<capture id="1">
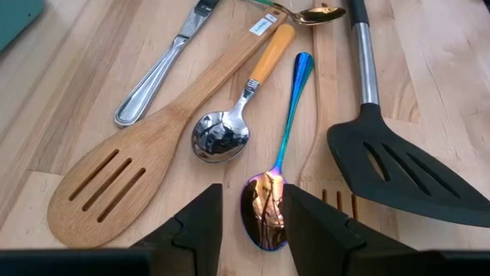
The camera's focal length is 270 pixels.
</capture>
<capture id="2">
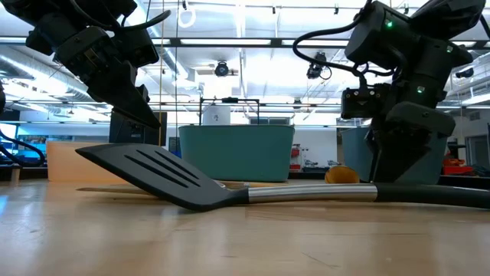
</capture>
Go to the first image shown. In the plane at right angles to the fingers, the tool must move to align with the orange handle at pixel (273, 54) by 3 centimeters to the right and 6 centimeters up.
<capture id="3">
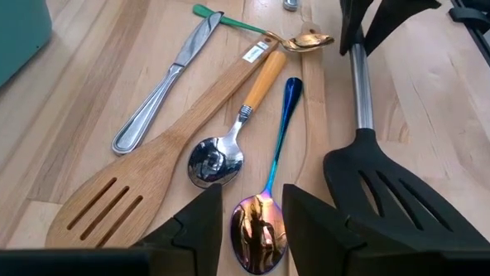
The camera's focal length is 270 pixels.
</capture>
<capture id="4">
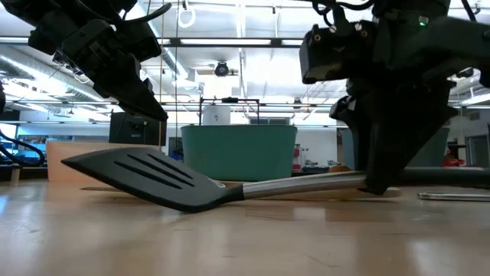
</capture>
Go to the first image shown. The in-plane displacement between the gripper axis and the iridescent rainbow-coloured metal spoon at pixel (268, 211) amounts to 1 centimeter to the right and 4 centimeters down.
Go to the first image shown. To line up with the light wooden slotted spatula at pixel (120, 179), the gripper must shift left.
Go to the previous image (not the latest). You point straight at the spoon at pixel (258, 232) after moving 1 centimeter to the right and 6 centimeters down.
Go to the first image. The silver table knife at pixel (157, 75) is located 17 centimeters from the end effector's fingertips.
